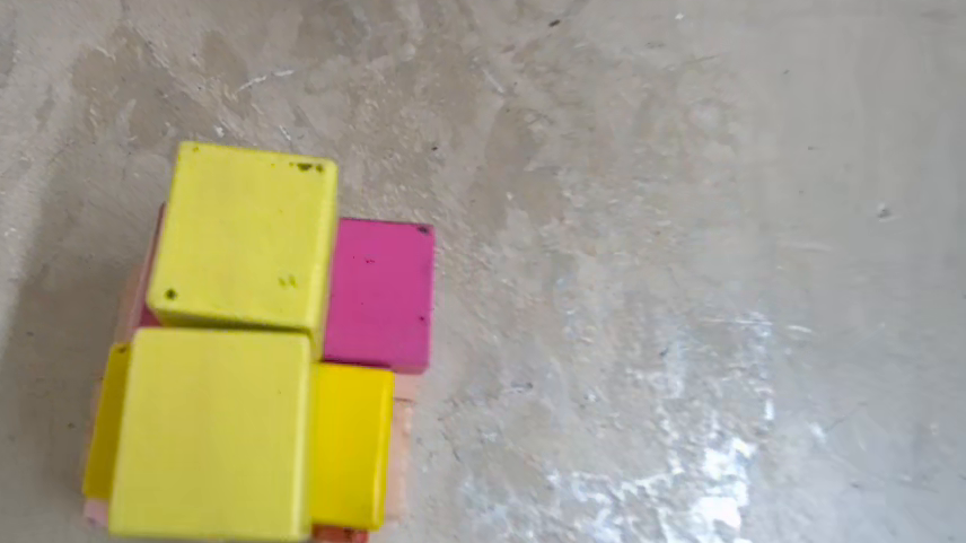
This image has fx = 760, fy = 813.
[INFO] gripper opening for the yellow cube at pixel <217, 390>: 30 mm
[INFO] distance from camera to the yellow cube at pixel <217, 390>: 123 mm
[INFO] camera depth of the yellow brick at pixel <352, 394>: 153 mm
